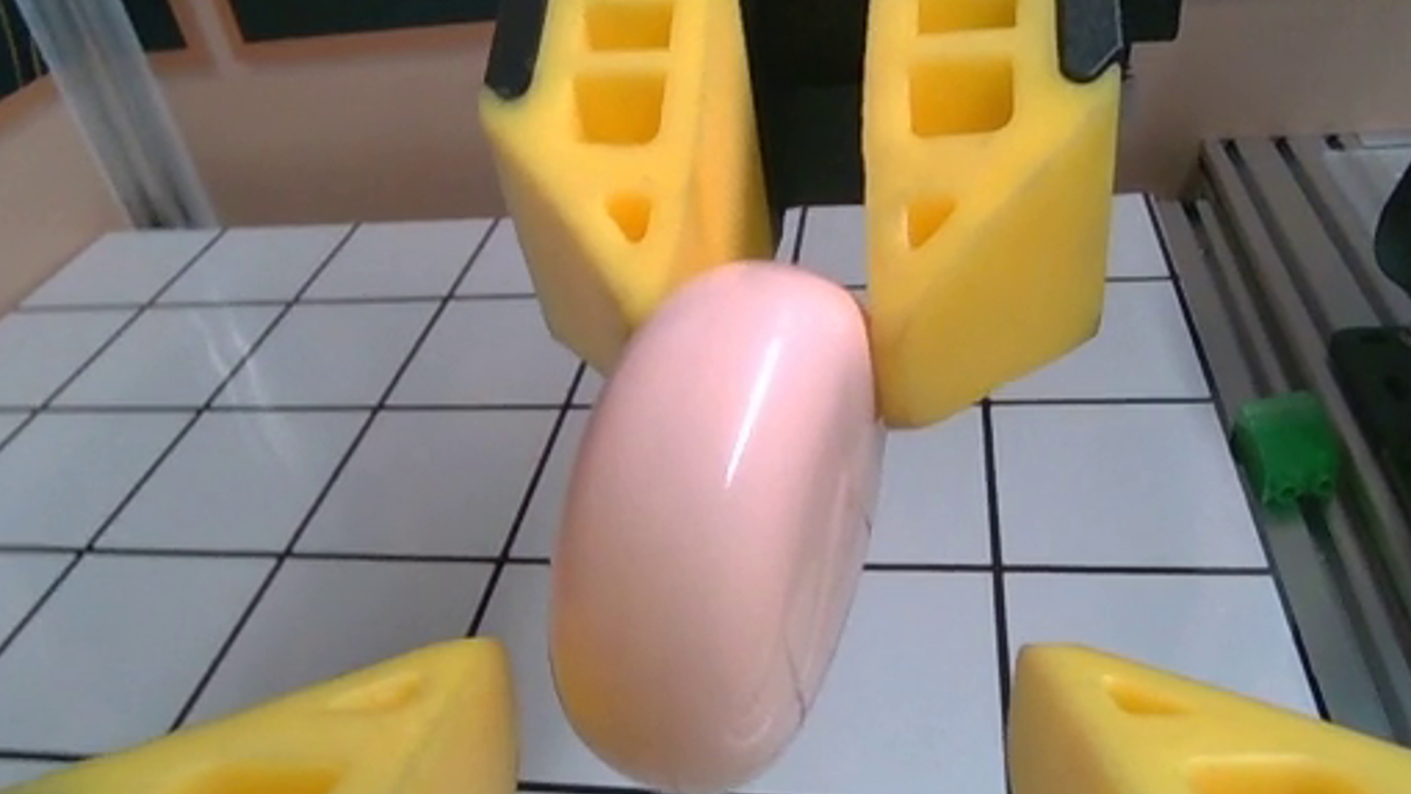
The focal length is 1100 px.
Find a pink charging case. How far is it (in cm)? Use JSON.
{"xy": [709, 549], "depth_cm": 8.1}
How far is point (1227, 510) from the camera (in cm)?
42.7
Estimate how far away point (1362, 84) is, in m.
0.65
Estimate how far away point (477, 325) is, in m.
0.61
